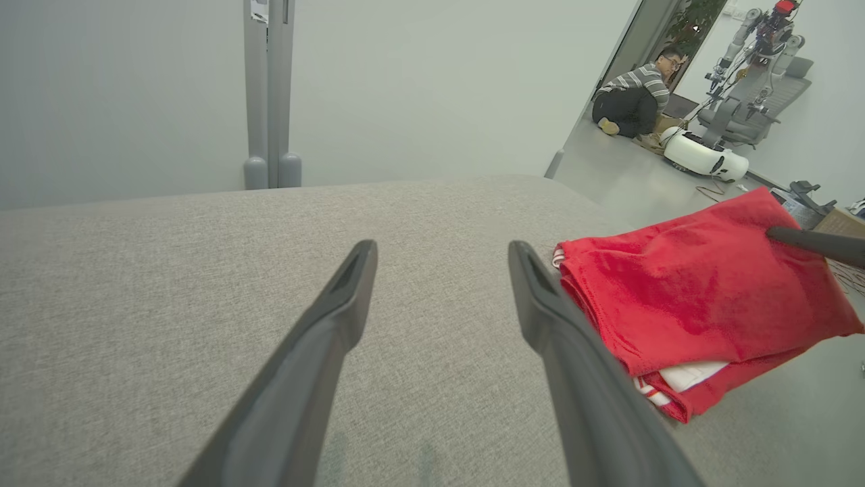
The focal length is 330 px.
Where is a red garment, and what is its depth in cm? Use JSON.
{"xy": [695, 291], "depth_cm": 28.8}
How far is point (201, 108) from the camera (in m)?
0.476
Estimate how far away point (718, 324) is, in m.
0.271
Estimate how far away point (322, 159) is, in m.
0.651
